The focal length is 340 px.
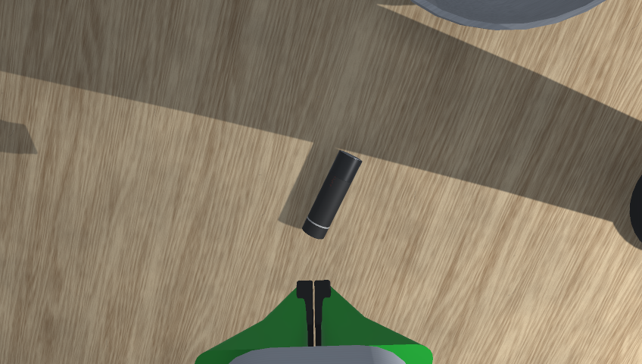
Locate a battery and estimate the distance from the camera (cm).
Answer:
[331,195], 24.1 cm

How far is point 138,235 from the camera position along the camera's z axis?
274 millimetres

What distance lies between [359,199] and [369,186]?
0.041 ft

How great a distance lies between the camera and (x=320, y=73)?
0.244m

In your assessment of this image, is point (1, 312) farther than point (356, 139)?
Yes

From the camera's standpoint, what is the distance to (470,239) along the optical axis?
0.261 metres

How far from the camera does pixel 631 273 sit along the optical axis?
26.0 cm

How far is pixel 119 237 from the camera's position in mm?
276

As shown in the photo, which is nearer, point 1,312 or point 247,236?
point 247,236

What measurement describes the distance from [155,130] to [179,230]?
0.080 meters

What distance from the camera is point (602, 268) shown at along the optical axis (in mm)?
260

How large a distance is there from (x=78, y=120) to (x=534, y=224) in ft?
1.162

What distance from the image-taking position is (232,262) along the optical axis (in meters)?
0.275

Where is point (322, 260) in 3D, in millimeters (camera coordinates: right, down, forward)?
(2, 62, 270)

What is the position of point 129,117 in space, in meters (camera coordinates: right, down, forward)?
(-0.145, -0.048, 0.257)

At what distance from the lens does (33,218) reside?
0.907 ft

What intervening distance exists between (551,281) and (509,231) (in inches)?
2.11

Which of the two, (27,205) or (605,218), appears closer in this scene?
(605,218)
